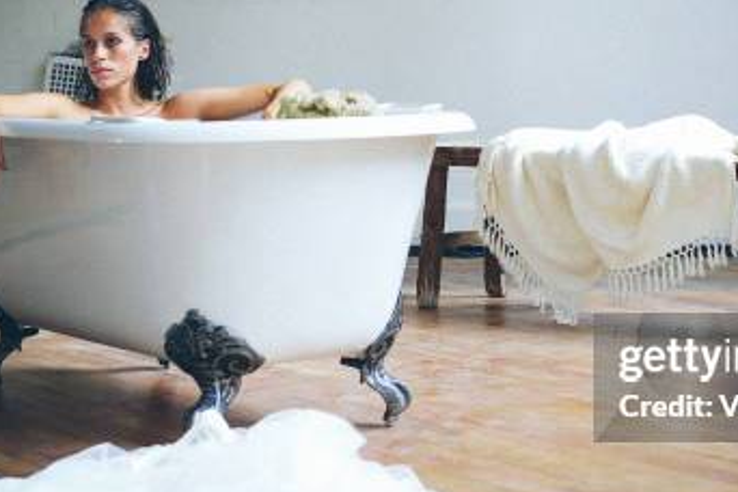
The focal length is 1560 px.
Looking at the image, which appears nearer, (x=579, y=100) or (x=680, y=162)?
(x=680, y=162)

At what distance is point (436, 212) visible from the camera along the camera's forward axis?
4231 mm

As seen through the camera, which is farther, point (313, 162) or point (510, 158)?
point (510, 158)

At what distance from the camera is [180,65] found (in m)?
5.26

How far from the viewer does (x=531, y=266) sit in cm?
383

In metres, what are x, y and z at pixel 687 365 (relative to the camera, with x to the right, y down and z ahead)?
(0.70, 0.26, 3.41)

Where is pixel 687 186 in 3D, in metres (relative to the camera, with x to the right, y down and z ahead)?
(0.72, -0.13, 3.48)

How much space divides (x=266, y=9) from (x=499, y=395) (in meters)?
2.45

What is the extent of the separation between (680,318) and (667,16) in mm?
1487

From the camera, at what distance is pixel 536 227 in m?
3.78

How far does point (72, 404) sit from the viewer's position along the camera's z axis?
3.09 meters

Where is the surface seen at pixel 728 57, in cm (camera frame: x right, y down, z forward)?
(118, -62, 509)

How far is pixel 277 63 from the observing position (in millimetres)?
5238

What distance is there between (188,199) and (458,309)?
1695mm

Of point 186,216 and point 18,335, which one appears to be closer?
point 186,216

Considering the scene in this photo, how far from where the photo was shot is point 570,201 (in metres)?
3.70

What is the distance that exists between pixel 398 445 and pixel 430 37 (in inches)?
106

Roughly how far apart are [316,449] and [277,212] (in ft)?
2.05

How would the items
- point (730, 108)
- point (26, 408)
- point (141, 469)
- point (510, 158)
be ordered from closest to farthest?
point (141, 469) → point (26, 408) → point (510, 158) → point (730, 108)

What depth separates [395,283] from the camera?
2865 mm

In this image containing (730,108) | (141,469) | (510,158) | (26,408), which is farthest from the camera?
(730,108)

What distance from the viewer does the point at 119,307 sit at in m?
2.76

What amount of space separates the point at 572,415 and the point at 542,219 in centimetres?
95
